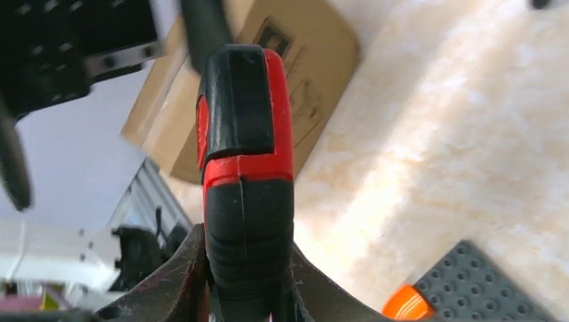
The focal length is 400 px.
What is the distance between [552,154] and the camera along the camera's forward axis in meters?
0.359

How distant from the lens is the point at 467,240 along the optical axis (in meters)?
0.379

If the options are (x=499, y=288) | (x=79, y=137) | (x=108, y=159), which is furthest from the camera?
(x=108, y=159)

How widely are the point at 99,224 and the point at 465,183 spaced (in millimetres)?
720

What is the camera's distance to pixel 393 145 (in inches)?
18.09

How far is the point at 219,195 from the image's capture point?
0.085m

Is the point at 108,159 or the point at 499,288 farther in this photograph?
the point at 108,159

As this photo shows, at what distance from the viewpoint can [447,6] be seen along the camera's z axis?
0.472m

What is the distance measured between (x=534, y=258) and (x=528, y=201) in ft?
0.162

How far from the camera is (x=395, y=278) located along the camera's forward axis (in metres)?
0.410

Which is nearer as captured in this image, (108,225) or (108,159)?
(108,159)

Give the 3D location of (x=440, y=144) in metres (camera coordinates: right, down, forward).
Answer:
(0.160, -0.017, 0.426)

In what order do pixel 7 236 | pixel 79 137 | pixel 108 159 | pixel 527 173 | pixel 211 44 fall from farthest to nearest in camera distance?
pixel 108 159 → pixel 79 137 → pixel 7 236 → pixel 527 173 → pixel 211 44

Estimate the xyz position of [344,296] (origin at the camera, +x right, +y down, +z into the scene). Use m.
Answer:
(0.012, 0.028, 0.081)

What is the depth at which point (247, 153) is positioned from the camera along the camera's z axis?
8.6cm

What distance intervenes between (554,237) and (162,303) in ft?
1.186

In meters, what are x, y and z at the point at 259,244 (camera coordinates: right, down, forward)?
(-0.006, 0.018, 0.087)

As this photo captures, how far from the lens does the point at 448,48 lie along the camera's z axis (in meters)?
0.455

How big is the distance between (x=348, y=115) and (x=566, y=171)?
236mm

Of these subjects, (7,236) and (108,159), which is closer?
(7,236)

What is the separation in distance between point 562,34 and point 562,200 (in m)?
0.156

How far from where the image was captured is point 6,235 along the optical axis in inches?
15.90

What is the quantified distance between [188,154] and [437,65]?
289 mm
